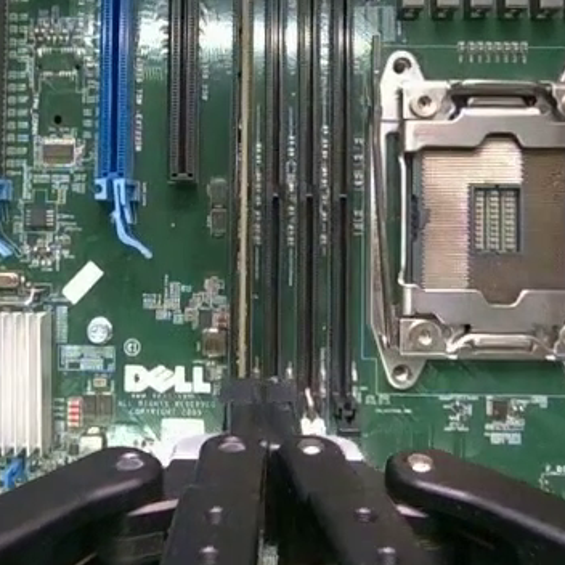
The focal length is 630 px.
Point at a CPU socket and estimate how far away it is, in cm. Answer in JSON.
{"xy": [496, 180], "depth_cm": 19.4}
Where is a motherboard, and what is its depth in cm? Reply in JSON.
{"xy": [275, 114], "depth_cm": 19.7}
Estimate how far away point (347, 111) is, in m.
0.194
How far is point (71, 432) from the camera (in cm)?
19.7
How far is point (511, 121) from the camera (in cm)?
19.1
